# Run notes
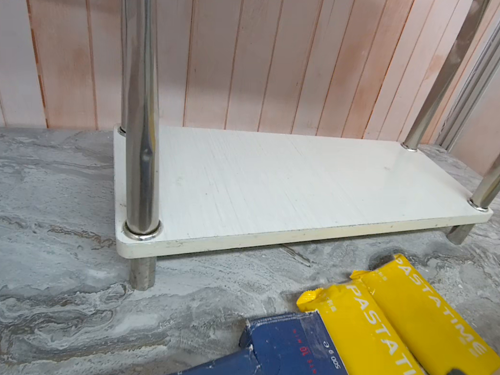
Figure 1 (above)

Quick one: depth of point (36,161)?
426 mm
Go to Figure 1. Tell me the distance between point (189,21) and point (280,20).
147 mm
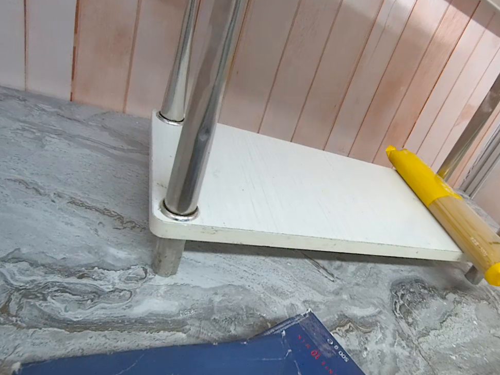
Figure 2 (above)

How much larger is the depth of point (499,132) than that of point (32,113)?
298 mm
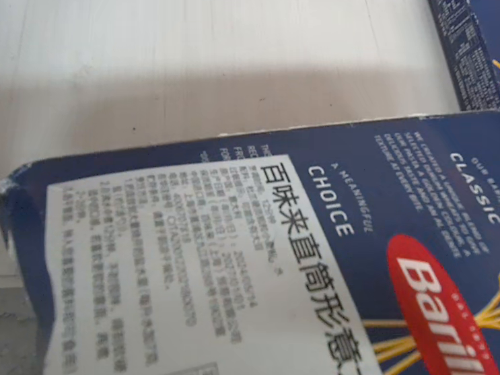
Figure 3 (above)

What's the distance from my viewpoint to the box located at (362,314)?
102 mm
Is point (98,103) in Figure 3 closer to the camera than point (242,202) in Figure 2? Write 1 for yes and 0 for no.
1
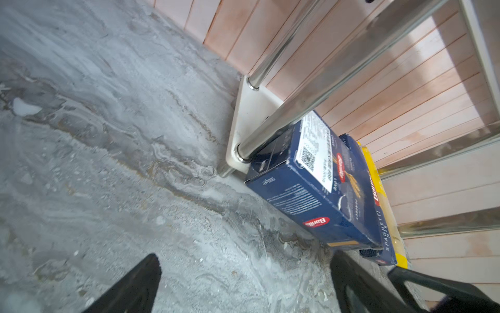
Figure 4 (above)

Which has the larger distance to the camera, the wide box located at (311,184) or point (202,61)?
point (202,61)
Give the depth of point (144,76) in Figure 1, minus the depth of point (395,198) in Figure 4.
-521 mm
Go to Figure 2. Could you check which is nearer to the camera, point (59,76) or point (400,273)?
point (400,273)
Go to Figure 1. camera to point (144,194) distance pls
249 mm
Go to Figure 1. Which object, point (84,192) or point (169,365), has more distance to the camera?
point (84,192)
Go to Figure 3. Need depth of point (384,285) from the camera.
108 mm
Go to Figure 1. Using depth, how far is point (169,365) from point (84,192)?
229 mm
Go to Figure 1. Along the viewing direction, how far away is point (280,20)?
536 mm
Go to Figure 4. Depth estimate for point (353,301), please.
79 mm
